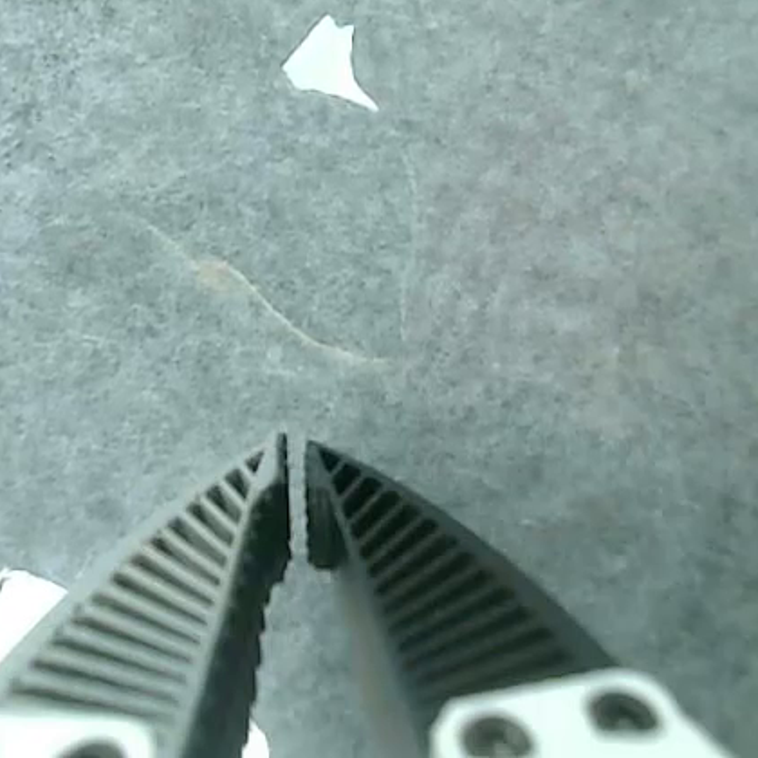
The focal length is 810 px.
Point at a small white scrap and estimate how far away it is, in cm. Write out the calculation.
Pixel: (327, 64)
Opposite edges: (328, 95), (348, 23)
Span in pixels = √((348 - 328)² + (95 - 23)²) = 75 px
Physical span ≈ 1.6 cm
Distance from the camera = focal length × physical span / span in pixels = 810 × 1.6 / 75 = 17.3 cm
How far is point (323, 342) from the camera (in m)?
0.15
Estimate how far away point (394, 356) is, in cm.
15.0
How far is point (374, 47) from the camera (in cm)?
16.4
